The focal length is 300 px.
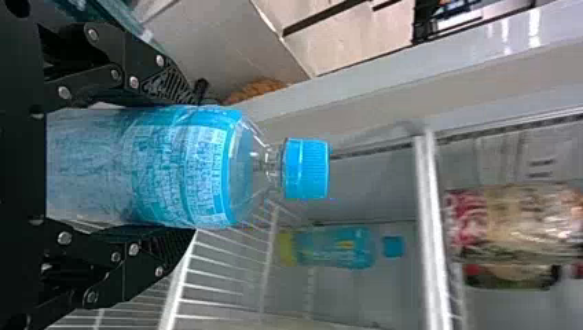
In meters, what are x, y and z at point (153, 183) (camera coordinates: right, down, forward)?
(-0.066, 0.009, 0.137)

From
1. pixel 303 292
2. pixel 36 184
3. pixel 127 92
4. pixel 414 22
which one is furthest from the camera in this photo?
pixel 414 22

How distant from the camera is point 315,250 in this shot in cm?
47.3

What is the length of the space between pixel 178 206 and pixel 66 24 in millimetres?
82

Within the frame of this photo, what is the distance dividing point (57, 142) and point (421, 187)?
0.800 ft

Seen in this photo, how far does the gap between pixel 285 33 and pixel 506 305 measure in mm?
1067

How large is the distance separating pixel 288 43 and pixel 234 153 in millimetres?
1126

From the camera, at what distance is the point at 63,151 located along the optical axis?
14.8cm

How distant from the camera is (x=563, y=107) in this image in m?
0.244

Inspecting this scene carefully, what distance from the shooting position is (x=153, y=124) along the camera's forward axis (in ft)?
0.475

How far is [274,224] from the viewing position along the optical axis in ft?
1.698

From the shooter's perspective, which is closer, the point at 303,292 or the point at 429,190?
the point at 429,190

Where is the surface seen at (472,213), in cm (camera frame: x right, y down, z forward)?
(14.3, 4.1, 24.1)

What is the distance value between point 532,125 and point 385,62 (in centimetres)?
14.6

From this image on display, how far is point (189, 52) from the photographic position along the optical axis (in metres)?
1.224

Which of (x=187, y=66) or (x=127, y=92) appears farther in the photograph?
(x=187, y=66)

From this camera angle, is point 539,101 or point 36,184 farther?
point 539,101

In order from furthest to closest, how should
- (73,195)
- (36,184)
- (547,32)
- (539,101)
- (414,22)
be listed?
(414,22) > (539,101) > (547,32) > (73,195) > (36,184)

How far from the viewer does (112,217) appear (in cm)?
15.4

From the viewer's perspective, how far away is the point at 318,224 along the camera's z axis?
0.656m

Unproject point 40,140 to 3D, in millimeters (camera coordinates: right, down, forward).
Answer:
(-74, -7, 86)

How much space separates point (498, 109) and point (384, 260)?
0.396 m

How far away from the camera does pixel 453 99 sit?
252 millimetres
